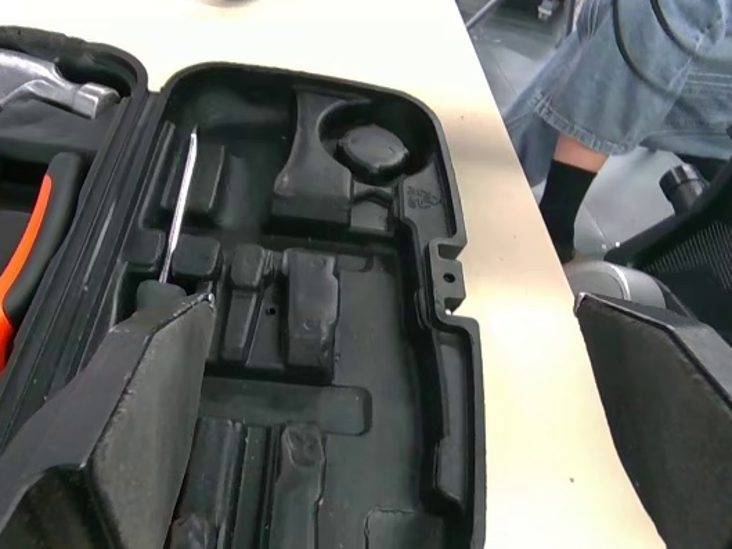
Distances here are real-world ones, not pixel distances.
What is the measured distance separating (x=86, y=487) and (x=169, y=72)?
26.7 centimetres

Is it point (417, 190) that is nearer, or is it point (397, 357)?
point (397, 357)

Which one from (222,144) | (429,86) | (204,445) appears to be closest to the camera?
(204,445)

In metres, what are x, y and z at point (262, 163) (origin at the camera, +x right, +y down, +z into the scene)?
(-0.048, -0.051, 0.252)

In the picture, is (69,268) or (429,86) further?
(429,86)

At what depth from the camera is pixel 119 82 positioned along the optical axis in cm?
25.4

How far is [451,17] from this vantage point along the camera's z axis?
1.308ft

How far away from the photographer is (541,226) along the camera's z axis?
28.4cm

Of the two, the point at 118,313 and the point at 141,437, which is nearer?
the point at 141,437

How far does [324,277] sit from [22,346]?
0.103 m

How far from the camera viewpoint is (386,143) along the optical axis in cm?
27.0

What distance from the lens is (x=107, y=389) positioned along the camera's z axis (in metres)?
0.064

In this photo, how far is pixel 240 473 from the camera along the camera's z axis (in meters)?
0.165

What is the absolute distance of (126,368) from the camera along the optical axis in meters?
0.068

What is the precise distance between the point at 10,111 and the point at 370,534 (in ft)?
0.721

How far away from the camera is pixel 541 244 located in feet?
0.899

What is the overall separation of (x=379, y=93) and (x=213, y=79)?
0.268ft

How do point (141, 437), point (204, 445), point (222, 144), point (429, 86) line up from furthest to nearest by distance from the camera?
point (429, 86) → point (222, 144) → point (204, 445) → point (141, 437)

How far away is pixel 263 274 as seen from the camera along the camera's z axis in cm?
20.4

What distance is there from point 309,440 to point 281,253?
0.076 meters

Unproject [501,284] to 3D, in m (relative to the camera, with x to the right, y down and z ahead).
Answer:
(0.061, 0.004, 0.250)

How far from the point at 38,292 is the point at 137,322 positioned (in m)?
0.123

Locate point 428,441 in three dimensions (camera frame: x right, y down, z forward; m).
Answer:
(0.021, 0.057, 0.186)
